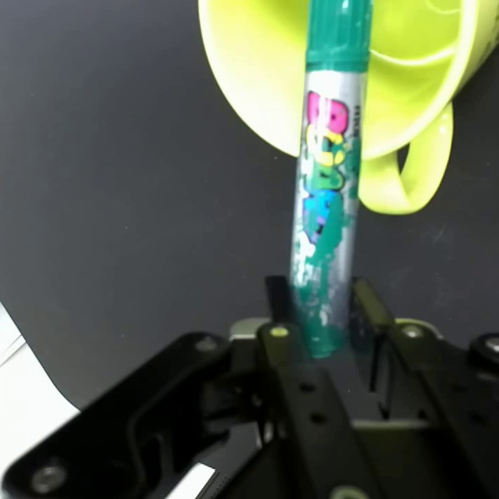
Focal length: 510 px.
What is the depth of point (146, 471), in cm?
9.4
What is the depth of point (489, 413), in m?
0.091
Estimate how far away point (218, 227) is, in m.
0.371
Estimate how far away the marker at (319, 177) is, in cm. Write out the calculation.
Actual size ≈ 1.8 cm
Edges: (297, 176), (357, 180)
Size in pixels = √((357 − 297)² + (180 − 176)²) = 60 px
Depth = focal length × actual size / size in pixels = 510 × 1.8 / 60 = 15.3 cm
